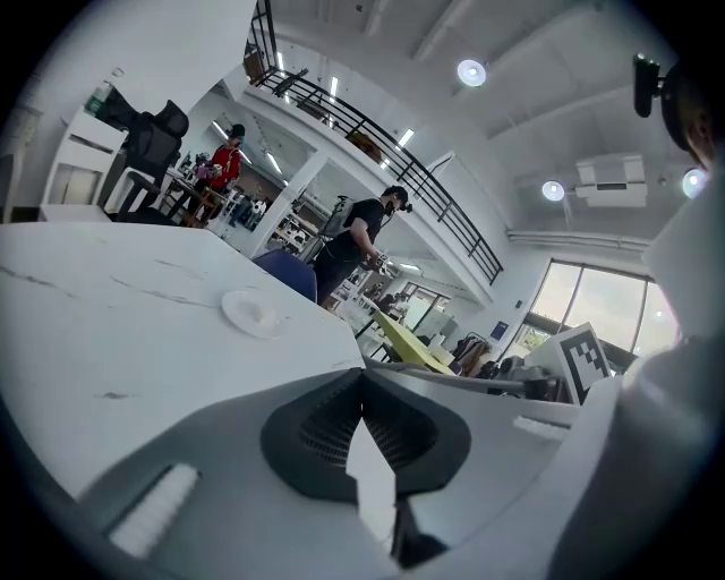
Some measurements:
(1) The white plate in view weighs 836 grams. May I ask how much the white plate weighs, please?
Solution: 836 grams
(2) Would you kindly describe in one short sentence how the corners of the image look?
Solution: The corners are dark, with a rounded fisheye-style border.
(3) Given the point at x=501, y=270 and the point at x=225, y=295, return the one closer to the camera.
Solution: The point at x=225, y=295.
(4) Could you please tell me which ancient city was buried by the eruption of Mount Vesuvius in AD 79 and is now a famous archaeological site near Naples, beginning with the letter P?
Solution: Pompeii
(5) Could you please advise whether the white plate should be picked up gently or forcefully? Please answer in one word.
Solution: Gently
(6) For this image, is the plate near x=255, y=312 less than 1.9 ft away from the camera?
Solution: Yes.
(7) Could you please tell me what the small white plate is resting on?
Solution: A white marble-patterned table
